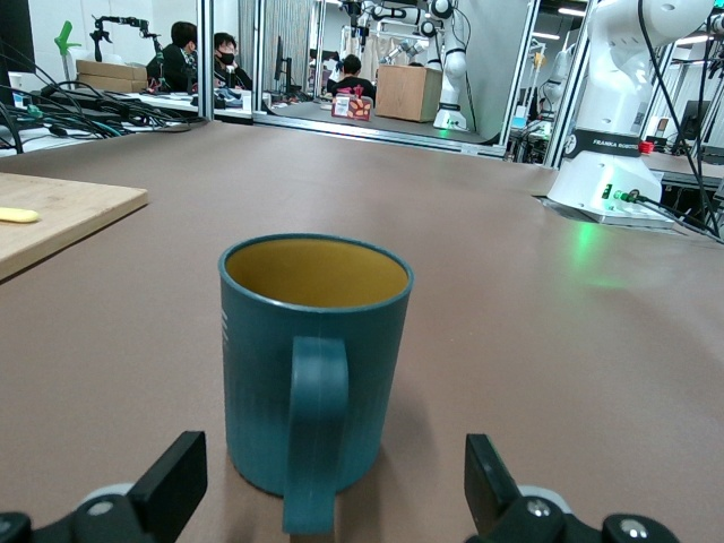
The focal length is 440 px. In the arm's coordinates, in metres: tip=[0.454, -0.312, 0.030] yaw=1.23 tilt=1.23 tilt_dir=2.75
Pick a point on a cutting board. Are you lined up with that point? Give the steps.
Cutting board: pixel (58, 221)
Where the gripper would land if it went straight down: (338, 442)
Offset right in the image ≈ -0.275 m
Offset up in the image ≈ 0.272 m
Image right, in the arm's axes = (cos(yaw), sin(yaw)) = (cos(1.23), sin(1.23)) = (0.334, 0.942)
Image up, in the arm's axes = (-sin(yaw), cos(yaw)) = (-0.942, 0.334)
Move = offset right * image right + offset up * image up = -0.275 * (0.334, 0.942) + 0.272 * (-0.942, 0.334) = (-0.348, -0.168) m
New position = tip + move = (0.454, -0.312) + (-0.348, -0.168) = (0.106, -0.480) m
Distance to move = sqrt((-0.348)^2 + (-0.168)^2) = 0.386 m
Lined up (within 0.02 m)? 0.386 >= 0.02, so no
